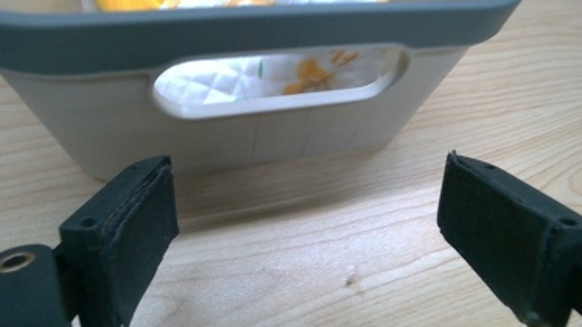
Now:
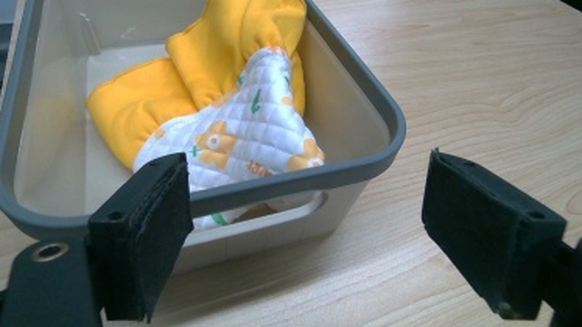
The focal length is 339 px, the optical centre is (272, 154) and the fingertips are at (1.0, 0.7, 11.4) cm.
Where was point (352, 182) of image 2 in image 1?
[447, 44]
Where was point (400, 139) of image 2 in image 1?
out of view
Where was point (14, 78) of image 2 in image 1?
out of view
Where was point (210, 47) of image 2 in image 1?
out of view
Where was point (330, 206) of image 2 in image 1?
[404, 88]
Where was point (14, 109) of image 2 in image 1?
out of view
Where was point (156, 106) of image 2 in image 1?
out of view
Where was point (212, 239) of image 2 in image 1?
[239, 112]
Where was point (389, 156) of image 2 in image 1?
[506, 8]
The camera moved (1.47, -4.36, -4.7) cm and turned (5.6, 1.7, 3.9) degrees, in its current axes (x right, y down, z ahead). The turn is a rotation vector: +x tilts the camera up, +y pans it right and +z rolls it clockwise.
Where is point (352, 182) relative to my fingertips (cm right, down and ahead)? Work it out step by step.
Match in image 1: (447, 44)
Lens distortion: small
Without the rotation = (447, 44) rotated by (-5.6, -1.7, -3.9) degrees = (423, 70)
Parallax in y = 70 - 182 = -112 px
Pixels from centre = 70 - 154 = -84 px
Depth = (focal length * move down - pixels from centre * move ahead) / parallax = (339 * (-4.36) - (-84) * (-4.7)) / (-112) = (-1478.04 - 394.8) / (-112) = -1872.84 / (-112) = 16.7 cm
Right of the camera = (x - centre x) * depth / focal length = (352 - 272) * 16.7 / 339 = 3.9 cm
Down from the camera = (y - centre y) * depth / focal length = (182 - 154) * 16.7 / 339 = 1.4 cm
From the fingertips = (right, down, depth) - fingertips = (3.9, 1.4, 16.7) - (1.0, 0.7, 11.4) = (2.9, 0.7, 5.3) cm
If I closed now, would that point be between the fingertips? no
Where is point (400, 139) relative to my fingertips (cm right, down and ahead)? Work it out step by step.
Match in image 1: out of view, so can't triangulate
Estimated depth ~ 16.9 cm
Right of the camera = (x - centre x) * depth / focal length = (400 - 272) * 16.9 / 339 = 6.4 cm
Down from the camera = (y - centre y) * depth / focal length = (139 - 154) * 16.9 / 339 = -0.7 cm
From the fingertips = (right, down, depth) - fingertips = (6.4, -0.7, 16.9) - (1.0, 0.7, 11.4) = (5.4, -1.4, 5.5) cm
If I closed now, would that point be between the fingertips? no
